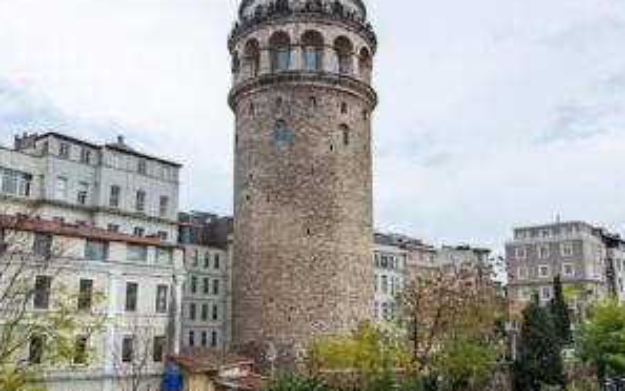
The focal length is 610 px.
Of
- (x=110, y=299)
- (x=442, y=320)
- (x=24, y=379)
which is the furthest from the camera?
(x=442, y=320)

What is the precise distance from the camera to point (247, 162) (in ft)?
110

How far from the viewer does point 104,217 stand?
34256mm

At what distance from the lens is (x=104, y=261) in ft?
81.4

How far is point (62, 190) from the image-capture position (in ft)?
109

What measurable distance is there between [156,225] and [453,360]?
19.5m

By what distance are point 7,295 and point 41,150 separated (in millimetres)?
14727

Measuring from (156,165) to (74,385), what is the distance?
17.8 m

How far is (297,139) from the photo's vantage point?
32.6 meters

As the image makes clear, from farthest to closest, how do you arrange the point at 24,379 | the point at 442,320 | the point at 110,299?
1. the point at 442,320
2. the point at 110,299
3. the point at 24,379

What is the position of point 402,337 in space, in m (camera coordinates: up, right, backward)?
(-7.20, 4.53, -30.78)

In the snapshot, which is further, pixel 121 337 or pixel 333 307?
pixel 333 307

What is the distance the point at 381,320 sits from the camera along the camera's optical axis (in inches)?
2024

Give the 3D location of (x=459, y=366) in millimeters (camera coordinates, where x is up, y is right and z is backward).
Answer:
(-7751, 6604, -27502)

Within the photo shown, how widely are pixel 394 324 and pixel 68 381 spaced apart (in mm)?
16690

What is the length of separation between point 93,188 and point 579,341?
88.5 ft

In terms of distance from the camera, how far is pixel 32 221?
2352 cm

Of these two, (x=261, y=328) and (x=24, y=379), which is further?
(x=261, y=328)

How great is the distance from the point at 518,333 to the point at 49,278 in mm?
25141

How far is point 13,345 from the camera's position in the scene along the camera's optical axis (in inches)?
811

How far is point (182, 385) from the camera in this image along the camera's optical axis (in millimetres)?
26065

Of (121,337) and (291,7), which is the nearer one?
(121,337)

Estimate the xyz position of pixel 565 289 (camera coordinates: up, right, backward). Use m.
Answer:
(-9.05, 24.26, -59.19)
